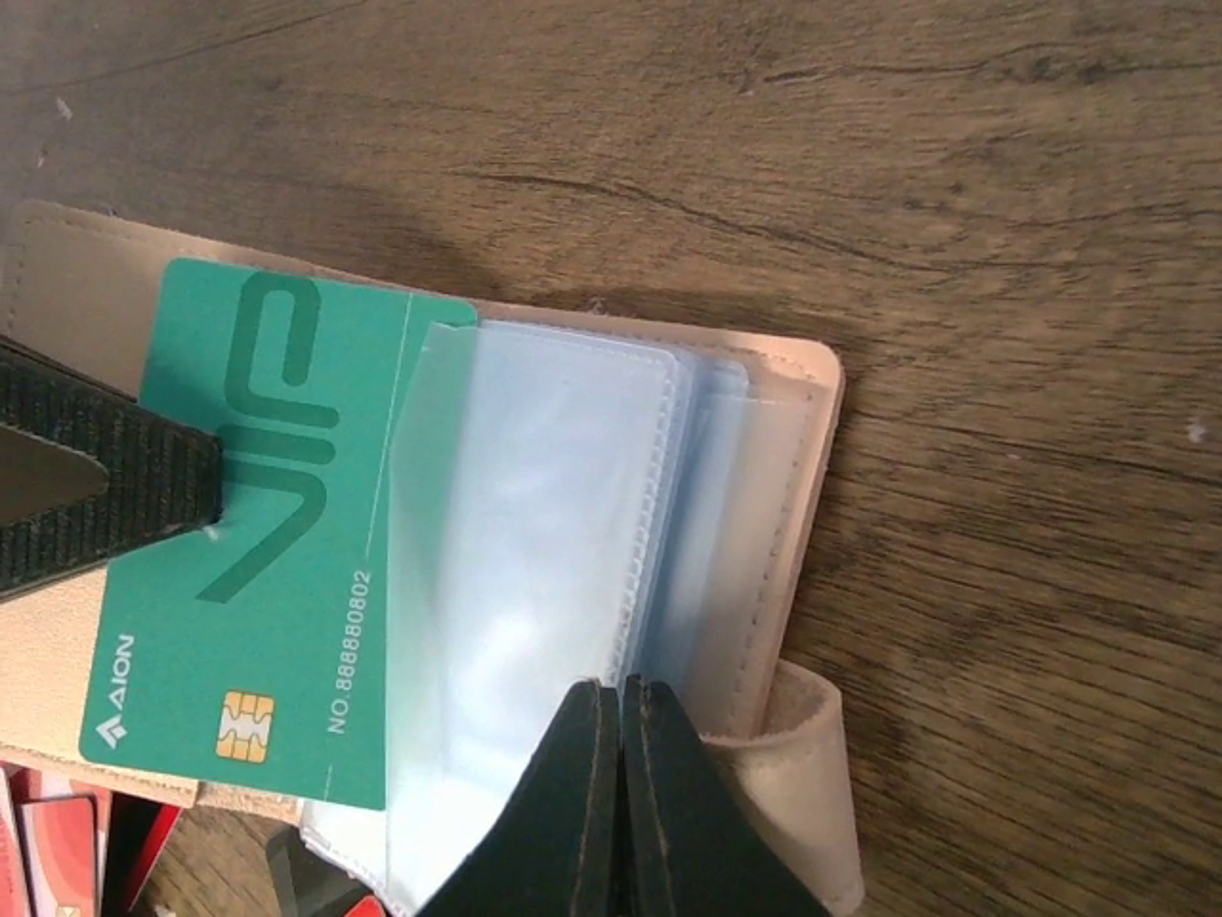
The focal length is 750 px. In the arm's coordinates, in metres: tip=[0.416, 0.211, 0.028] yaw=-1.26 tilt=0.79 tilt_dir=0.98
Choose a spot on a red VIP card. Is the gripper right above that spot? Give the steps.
Red VIP card: pixel (58, 826)
Going straight down, the gripper lands at: (625, 725)
Gap right in the picture ≈ -0.155 m
Gap up in the picture ≈ -0.039 m
Picture right, in the arm's axes = (cos(yaw), sin(yaw)) = (cos(-1.26), sin(-1.26)) = (0.306, -0.952)
Picture up, in the arm's axes = (-sin(yaw), cos(yaw)) = (0.952, 0.306)
Move = gap right × picture right + gap up × picture up = -0.155 × (0.306, -0.952) + (-0.039) × (0.952, 0.306) = (-0.085, 0.136) m
Goal = tip + move = (0.416, 0.211) + (-0.085, 0.136) = (0.331, 0.347) m
Distance to move = √((-0.085)² + 0.136²) = 0.160 m
Lined up (within 0.02 m)? 0.160 ≥ 0.02, so no
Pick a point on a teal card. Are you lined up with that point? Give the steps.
Teal card: pixel (239, 673)
Going straight down, the gripper lands at: (625, 725)
Gap right in the picture ≈ -0.064 m
Gap up in the picture ≈ 0.004 m
Picture right, in the arm's axes = (cos(yaw), sin(yaw)) = (cos(-1.26), sin(-1.26)) = (0.306, -0.952)
Picture up, in the arm's axes = (-sin(yaw), cos(yaw)) = (0.952, 0.306)
Move = gap right × picture right + gap up × picture up = -0.064 × (0.306, -0.952) + 0.004 × (0.952, 0.306) = (-0.016, 0.062) m
Goal = tip + move = (0.416, 0.211) + (-0.016, 0.062) = (0.400, 0.273) m
Distance to move = √((-0.016)² + 0.062²) = 0.064 m
Lined up (within 0.02 m)? 0.064 ≥ 0.02, so no
